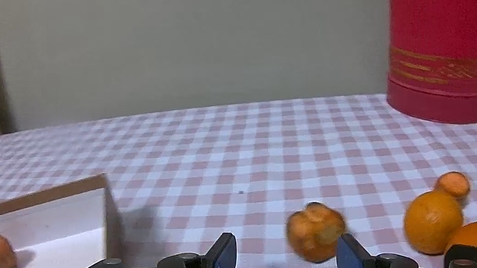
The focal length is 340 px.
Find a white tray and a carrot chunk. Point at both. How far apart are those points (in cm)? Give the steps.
White tray: at (40, 222), depth ≈ 20.8 cm
Carrot chunk: at (316, 237), depth ≈ 19.1 cm
Gap in the image plane ≈ 20.5 cm
Depth gap = 20.8 − 19.1 = 1.7 cm
Distance = √(gap in the image plane² + depth gap²) = √(20.5² + 1.7²) = 20.6 cm
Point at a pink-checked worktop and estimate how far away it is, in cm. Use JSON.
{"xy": [268, 153], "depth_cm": 33.4}
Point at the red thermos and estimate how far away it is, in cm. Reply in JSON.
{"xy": [442, 3], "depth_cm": 31.5}
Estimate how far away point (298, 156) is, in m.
0.325
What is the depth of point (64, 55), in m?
0.465
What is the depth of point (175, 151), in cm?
35.5
